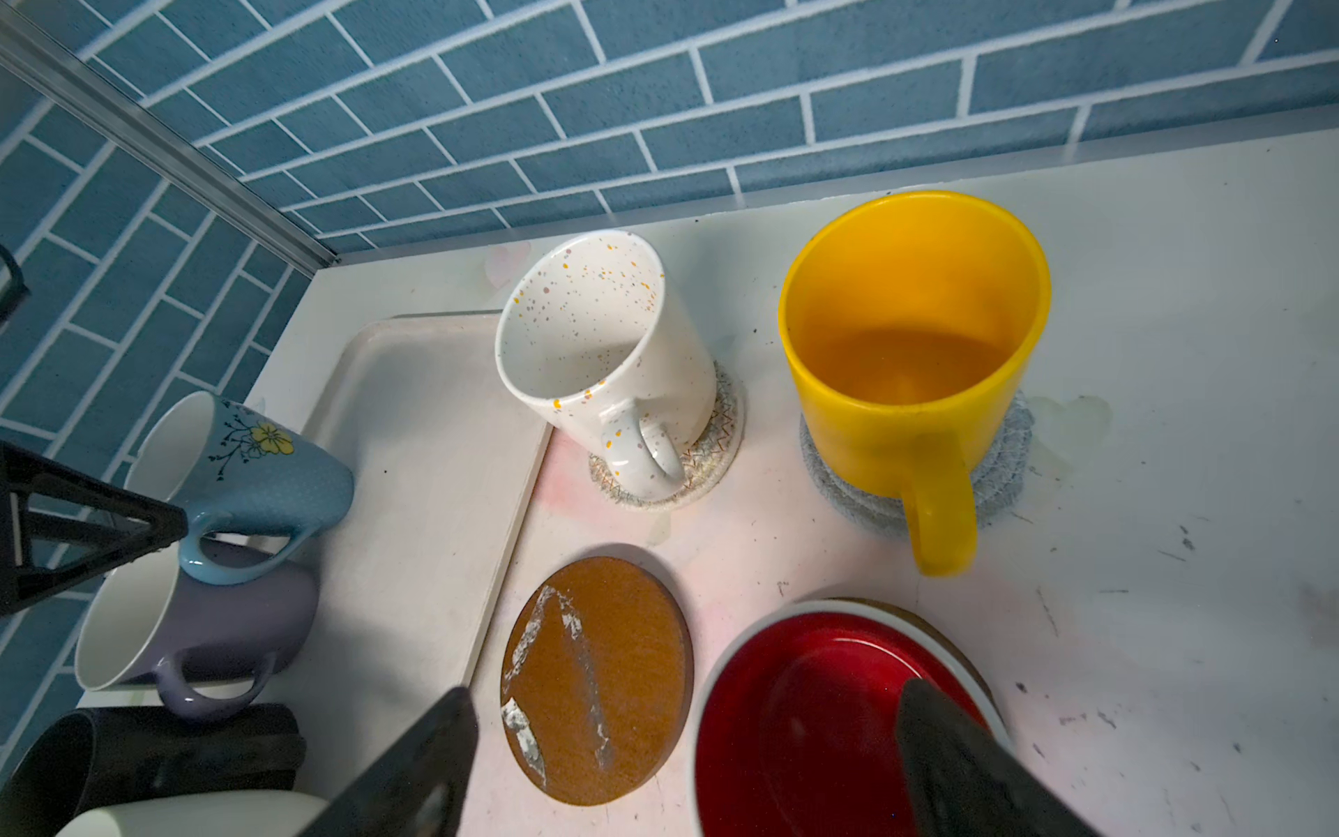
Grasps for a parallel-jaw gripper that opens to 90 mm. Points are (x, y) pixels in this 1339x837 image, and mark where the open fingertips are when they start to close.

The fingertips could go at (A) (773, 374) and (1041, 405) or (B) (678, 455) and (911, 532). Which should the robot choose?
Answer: A

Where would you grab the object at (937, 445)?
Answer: [[773, 359], [1030, 417]]

